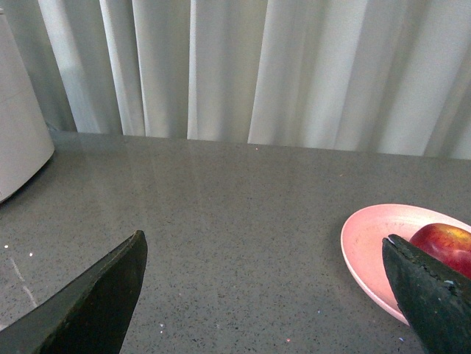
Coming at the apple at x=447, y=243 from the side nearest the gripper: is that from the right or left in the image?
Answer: left
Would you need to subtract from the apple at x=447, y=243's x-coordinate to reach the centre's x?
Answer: yes
